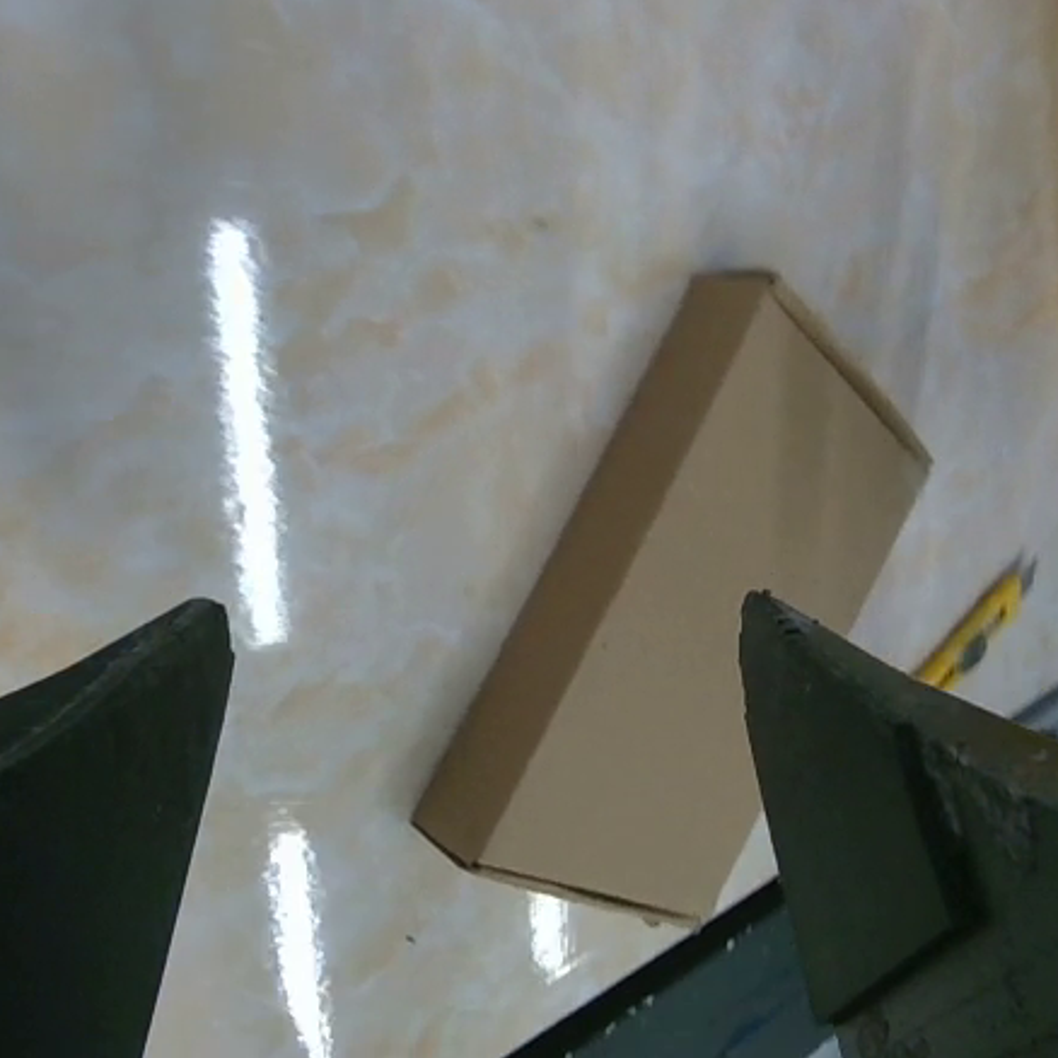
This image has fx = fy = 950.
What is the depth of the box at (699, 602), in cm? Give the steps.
Actual size ≈ 19.7 cm
Endpoints: (549, 889), (833, 348)
Size in the image = √((833 - 549)² + (889 - 348)²) = 611 px
Distance = focal length · actual size / size in the image = 950 · 19.7 / 611 = 30.6 cm
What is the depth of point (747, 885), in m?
0.434
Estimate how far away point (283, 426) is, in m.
0.235
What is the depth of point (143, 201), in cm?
20.1
